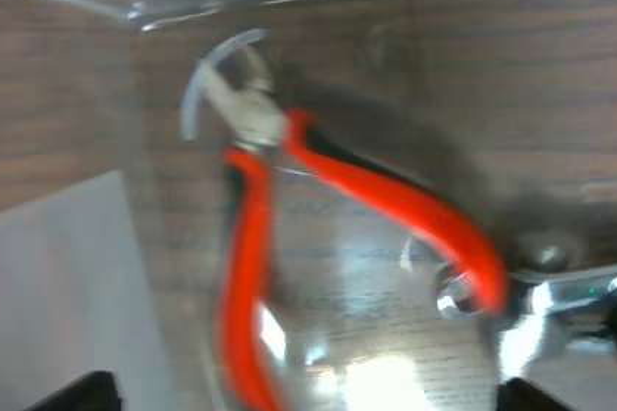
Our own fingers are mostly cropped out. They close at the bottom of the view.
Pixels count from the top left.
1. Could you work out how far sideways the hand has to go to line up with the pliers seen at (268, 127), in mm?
From here, 12 mm left.
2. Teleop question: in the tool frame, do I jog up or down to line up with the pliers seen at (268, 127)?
Go up.
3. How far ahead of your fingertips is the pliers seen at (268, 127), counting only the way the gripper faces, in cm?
Approximately 7.3 cm.
